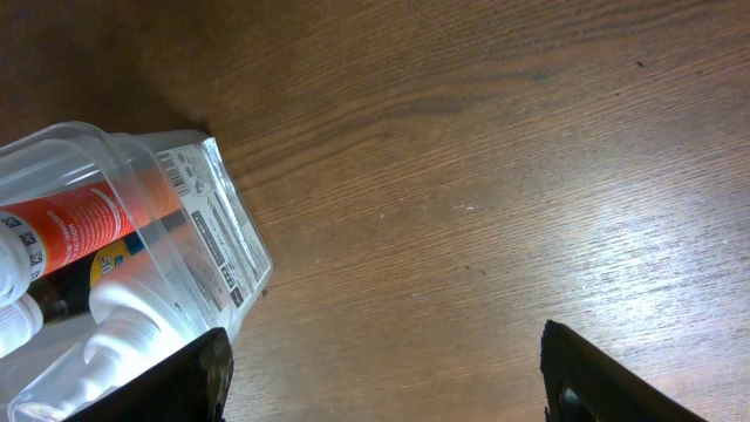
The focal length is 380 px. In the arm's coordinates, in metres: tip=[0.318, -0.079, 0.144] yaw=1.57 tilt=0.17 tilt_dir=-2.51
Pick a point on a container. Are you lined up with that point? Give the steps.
Container: at (183, 288)
Where the gripper would land: (397, 194)
Offset right in the picture ~ -0.092 m
Offset up in the picture ~ -0.023 m
Picture right, in the arm's axes = (cos(yaw), sin(yaw)) = (cos(1.57), sin(1.57)) = (0.001, 1.000)
Picture up, in the arm's axes = (-sin(yaw), cos(yaw)) = (-1.000, 0.001)
Move = offset right * picture right + offset up * picture up = -0.092 * (0.001, 1.000) + (-0.023) * (-1.000, 0.001) = (0.023, -0.092) m
Target = tip + move = (0.318, -0.079) + (0.023, -0.092) = (0.341, -0.171) m
Length of the move = sqrt(0.023**2 + (-0.092)**2) = 0.095 m
Lined up (within 0.02 m)? 0.095 >= 0.02, so no
